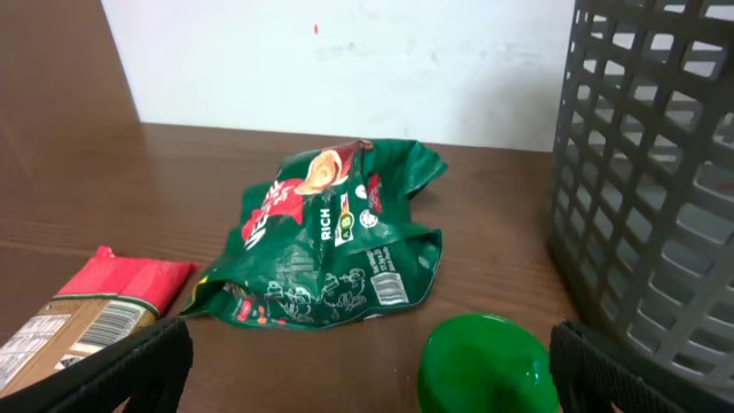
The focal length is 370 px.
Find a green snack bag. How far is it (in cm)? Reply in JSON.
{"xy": [327, 248], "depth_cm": 27.5}
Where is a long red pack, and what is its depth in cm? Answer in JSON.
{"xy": [93, 310], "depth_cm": 27.8}
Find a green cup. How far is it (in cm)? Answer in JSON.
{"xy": [487, 367], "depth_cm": 18.3}
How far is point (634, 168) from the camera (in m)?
0.217
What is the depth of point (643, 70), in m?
0.205
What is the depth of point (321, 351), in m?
0.284
